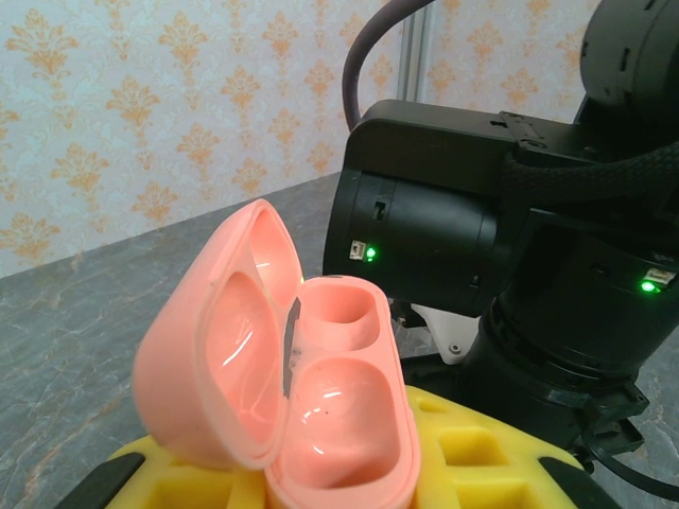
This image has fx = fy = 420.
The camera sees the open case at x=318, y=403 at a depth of 7 cm.
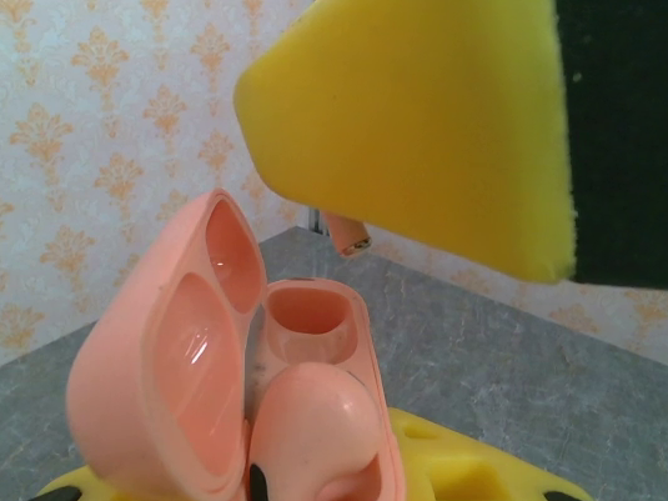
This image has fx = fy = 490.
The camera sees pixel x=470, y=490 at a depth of 7 cm.
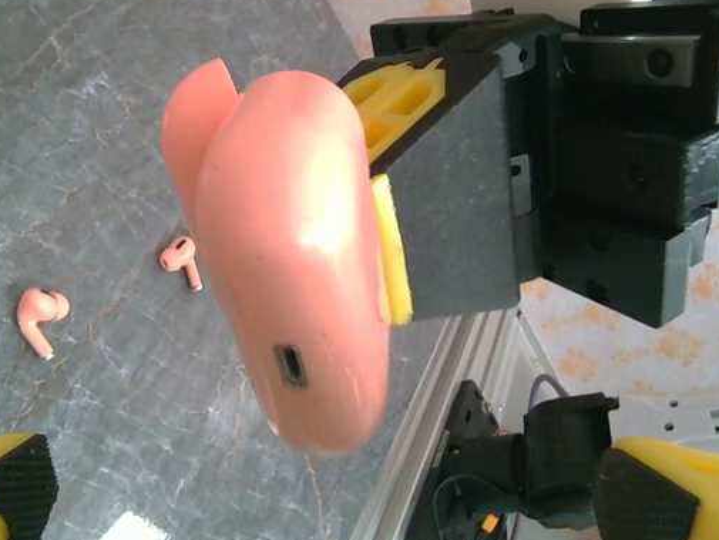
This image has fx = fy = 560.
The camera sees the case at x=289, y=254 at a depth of 6 cm.
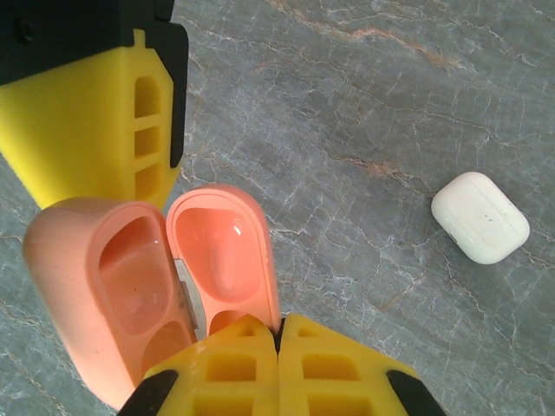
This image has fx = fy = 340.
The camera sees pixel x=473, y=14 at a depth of 27 cm.
